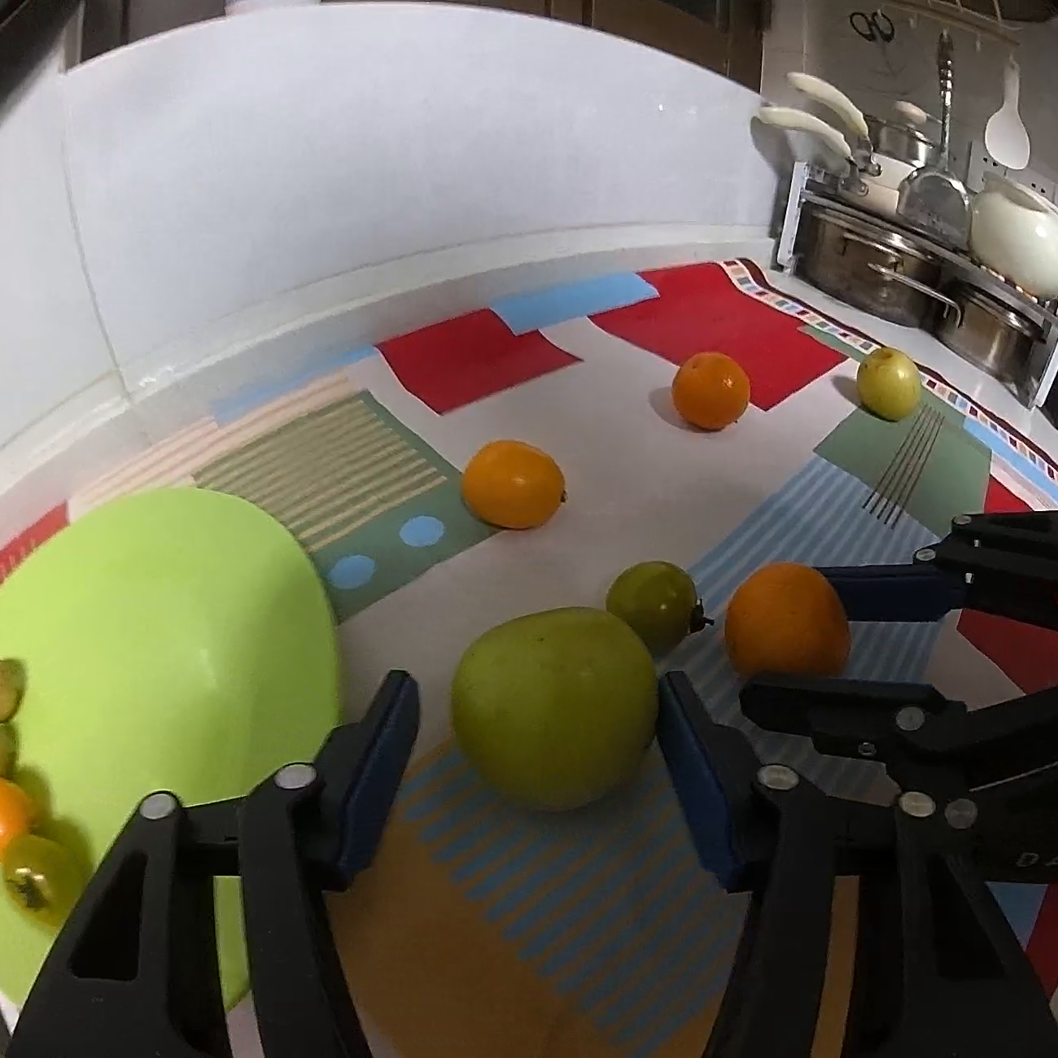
What would the coordinates of the green apple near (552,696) be in the camera's reference frame (x forward, y left, z up), in cm?

[9.5, -0.3, -2.8]

